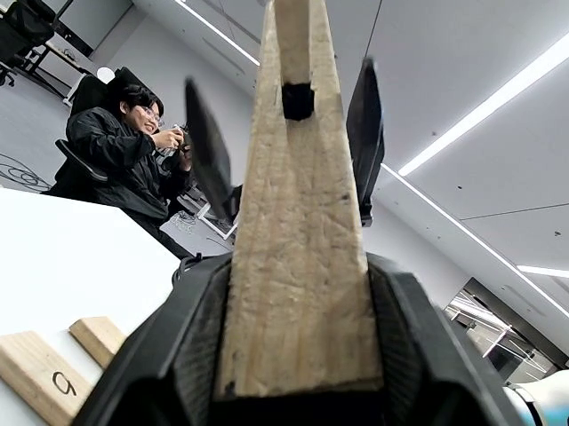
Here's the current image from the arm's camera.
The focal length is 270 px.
Question: I want the one farther from the camera, pixel (x=91, y=368) or pixel (x=194, y=149). Reply in plain English.
Answer: Pixel (x=91, y=368) is the more distant one.

Question: please estimate depth for pixel (x=308, y=268)
In m, please. Reply in plain English.
Answer: The camera is 0.079 m from pixel (x=308, y=268).

Question: So how far away from us is pixel (x=249, y=273) in this picture? In m, please. Reply in plain English.
Answer: 0.080 m from the camera.

Question: depth of pixel (x=281, y=199)
In m, please. Reply in plain English.
Answer: Roughly 0.091 m.

Question: Can you tell how far pixel (x=87, y=287) is from the camera? In m, please. Reply in plain English.
Answer: Approximately 0.388 m.

Question: Need depth of pixel (x=257, y=218) from the camera. In m, please. Reply in plain English.
Answer: 0.088 m from the camera.

